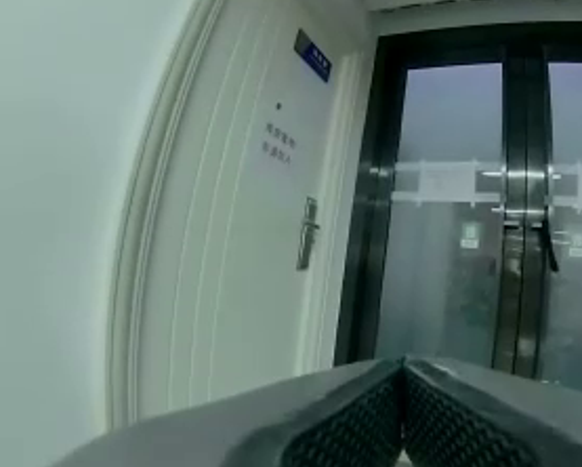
What depth does the camera see the point at (156, 310) at, in meters? Answer: 0.92 m
What depth does the camera see the point at (414, 247) at, in meters? Answer: 1.63 m
What depth does the camera see the point at (427, 213) at, in meters? Answer: 1.60 m
What depth does the camera see the point at (255, 38) at, in meters? Answer: 1.08 m
What depth does the camera see the point at (267, 360) at, in meters? Answer: 1.33 m
What depth does the camera see the point at (122, 238) at, in meters? Answer: 0.79 m
Checking: how far is the point at (427, 213) from the point at (414, 247), in meters? Answer: 0.20 m
